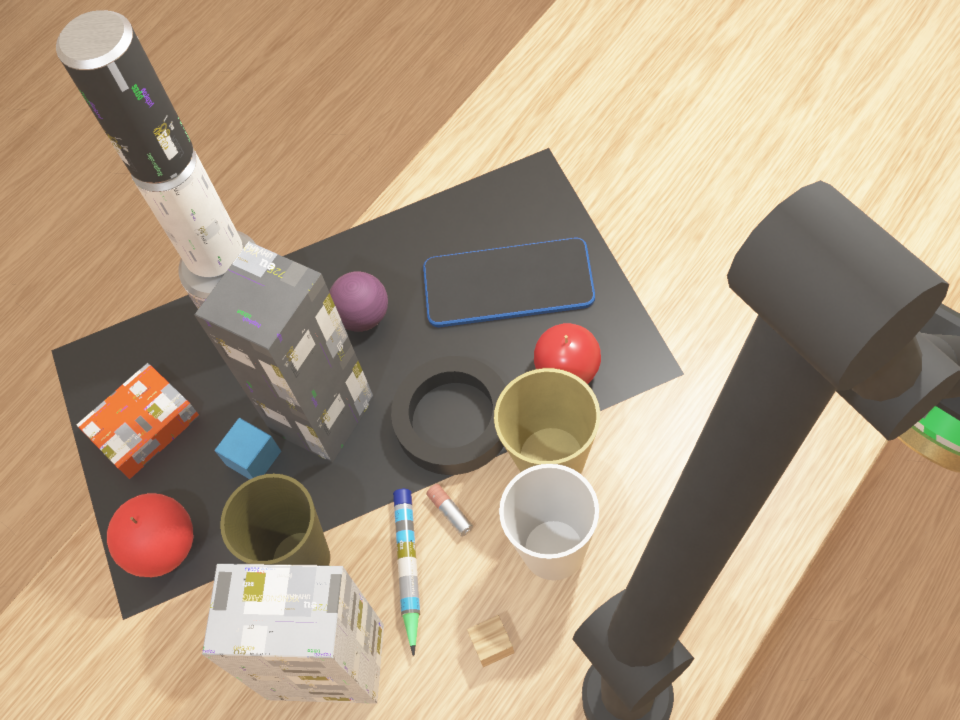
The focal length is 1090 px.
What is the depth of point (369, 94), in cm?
226.3
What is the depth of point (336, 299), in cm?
100.8
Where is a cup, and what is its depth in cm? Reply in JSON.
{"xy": [274, 524], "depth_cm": 92.7}
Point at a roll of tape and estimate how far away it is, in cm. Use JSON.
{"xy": [428, 382], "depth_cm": 99.6}
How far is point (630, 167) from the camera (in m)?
1.107
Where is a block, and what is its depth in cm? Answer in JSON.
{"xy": [248, 450], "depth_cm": 96.0}
